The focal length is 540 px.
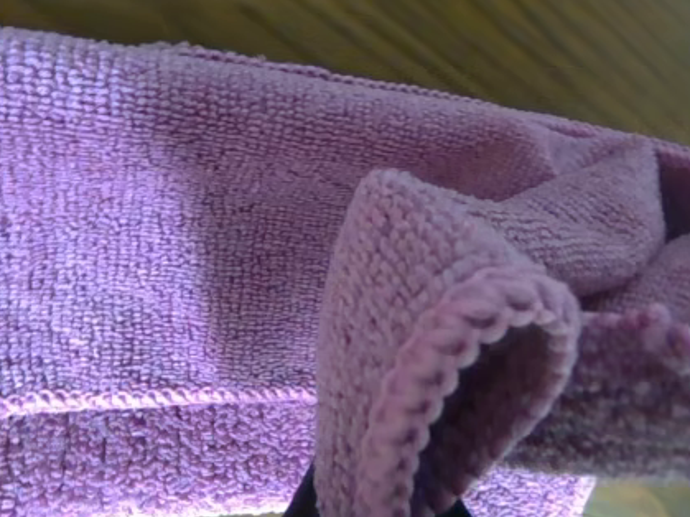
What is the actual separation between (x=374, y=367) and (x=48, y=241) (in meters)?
0.075

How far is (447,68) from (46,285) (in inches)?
4.01

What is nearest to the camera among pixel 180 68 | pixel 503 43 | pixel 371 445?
pixel 371 445

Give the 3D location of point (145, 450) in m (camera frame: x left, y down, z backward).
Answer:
(0.047, 0.045, -0.127)

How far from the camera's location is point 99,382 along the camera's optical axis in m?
0.120

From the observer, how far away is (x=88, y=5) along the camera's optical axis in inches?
4.17

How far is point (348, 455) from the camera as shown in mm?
71

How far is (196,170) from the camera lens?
0.111 metres

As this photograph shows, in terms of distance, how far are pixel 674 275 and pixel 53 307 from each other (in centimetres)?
13.3

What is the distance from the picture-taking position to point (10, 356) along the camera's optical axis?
0.114 m

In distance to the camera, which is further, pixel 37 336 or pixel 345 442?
pixel 37 336

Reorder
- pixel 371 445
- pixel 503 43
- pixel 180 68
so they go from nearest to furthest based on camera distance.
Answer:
pixel 371 445, pixel 180 68, pixel 503 43

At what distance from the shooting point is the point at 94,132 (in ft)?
0.339

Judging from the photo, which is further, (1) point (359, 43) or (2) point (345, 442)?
(1) point (359, 43)

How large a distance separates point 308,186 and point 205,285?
0.031 metres

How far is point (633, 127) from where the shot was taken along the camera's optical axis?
147mm

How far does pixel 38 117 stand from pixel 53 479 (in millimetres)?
79

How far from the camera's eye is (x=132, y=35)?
0.109 m

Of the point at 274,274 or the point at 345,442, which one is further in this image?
the point at 274,274

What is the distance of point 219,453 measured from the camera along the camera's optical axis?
0.132m

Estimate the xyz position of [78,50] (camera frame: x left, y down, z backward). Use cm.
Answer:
(4.9, -3.9, -10.0)

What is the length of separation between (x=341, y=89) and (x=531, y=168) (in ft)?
0.155

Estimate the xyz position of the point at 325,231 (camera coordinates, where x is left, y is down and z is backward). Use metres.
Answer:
(0.004, -0.006, -0.121)
